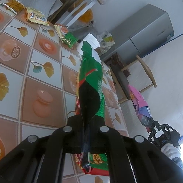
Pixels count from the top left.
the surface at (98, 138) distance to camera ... 0.079 m
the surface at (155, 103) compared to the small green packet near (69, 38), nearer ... the small green packet near (69, 38)
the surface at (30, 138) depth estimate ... 0.067 m
